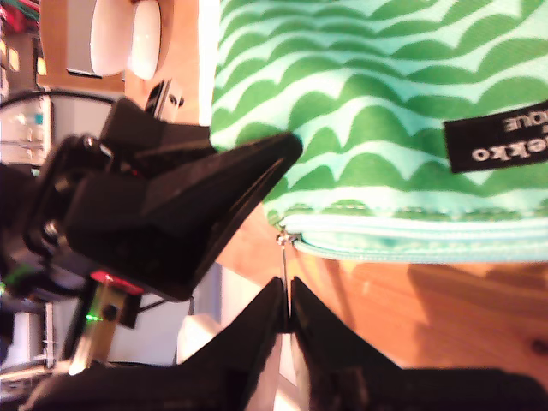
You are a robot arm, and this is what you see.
So which is further, the spot at (x=340, y=383) or the black label?
the black label
Between the spot at (x=534, y=285) and the spot at (x=429, y=45), how far is it?
9.6 cm
